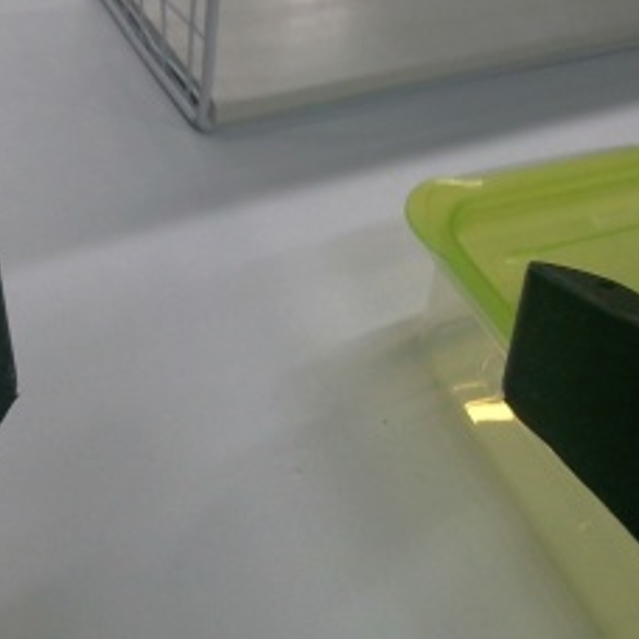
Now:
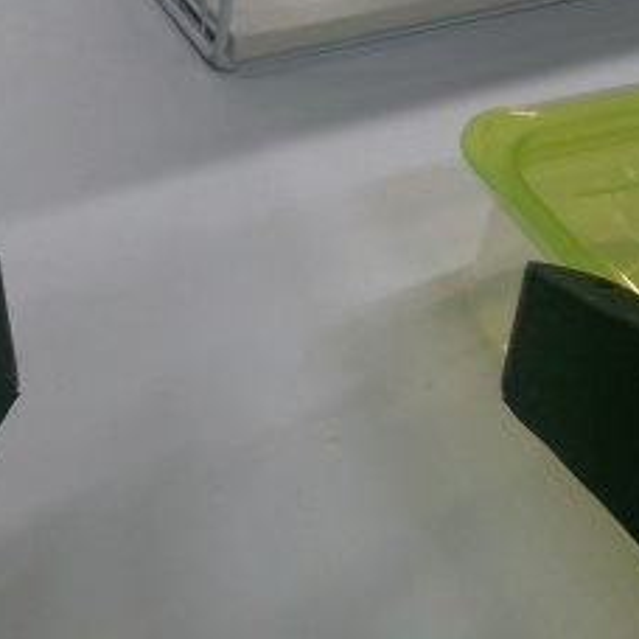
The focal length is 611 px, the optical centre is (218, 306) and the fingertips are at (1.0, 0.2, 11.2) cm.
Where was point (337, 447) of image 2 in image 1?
[300, 476]
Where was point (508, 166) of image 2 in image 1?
[445, 230]
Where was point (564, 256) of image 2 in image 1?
[490, 310]
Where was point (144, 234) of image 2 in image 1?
[126, 281]
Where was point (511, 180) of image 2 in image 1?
[447, 242]
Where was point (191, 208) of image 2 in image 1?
[171, 259]
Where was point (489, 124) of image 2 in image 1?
[430, 192]
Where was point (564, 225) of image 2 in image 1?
[491, 283]
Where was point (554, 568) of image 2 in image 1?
[501, 597]
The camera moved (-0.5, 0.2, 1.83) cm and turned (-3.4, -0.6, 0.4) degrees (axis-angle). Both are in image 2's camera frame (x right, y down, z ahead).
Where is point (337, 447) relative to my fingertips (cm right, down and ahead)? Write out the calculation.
Same point in image 1: (300, 476)
Lens distortion: small
Corrected for the turn = (300, 476) rotated by (3.4, 0.6, -0.4) degrees = (306, 437)
Disparity in x = 306 - 337 = -31 px
Pixels from centre = 306 - 218 = 88 px
Depth = (focal length · move right - pixels from centre · move ahead) / disparity = (611 · (-0.5) - 88 · 1.83) / (-31) = (-305.5 - 161.04) / (-31) = -466.54 / (-31) = 15.0 cm
Right of the camera = (x - centre x) · depth / focal length = (337 - 218) · 15.0 / 611 = 2.9 cm
Down from the camera = (y - centre y) · depth / focal length = (447 - 306) · 15.0 / 611 = 3.5 cm
Offset = (right, down, depth) - fingertips = (2.9, 3.5, 15.0) - (1.0, 0.2, 11.2) = (1.9, 3.3, 3.8) cm
Would the fingertips close on that exact spot? no
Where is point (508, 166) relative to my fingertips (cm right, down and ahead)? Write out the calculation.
Same point in image 1: (445, 230)
Lens distortion: small
Corrected for the turn = (445, 230) rotated by (3.4, 0.6, -0.4) degrees = (454, 191)
Disparity in x = 454 - 508 = -54 px
Pixels from centre = 454 - 218 = 236 px
Depth = (focal length · move right - pixels from centre · move ahead) / disparity = (611 · (-0.5) - 236 · 1.83) / (-54) = (-305.5 - 431.88) / (-54) = -737.38 / (-54) = 13.7 cm
Right of the camera = (x - centre x) · depth / focal length = (508 - 218) · 13.7 / 611 = 6.5 cm
Down from the camera = (y - centre y) · depth / focal length = (166 - 306) · 13.7 / 611 = -3.1 cm
Offset = (right, down, depth) - fingertips = (6.5, -3.1, 13.7) - (1.0, 0.2, 11.2) = (5.5, -3.3, 2.5) cm
Would the fingertips close on that exact spot? no
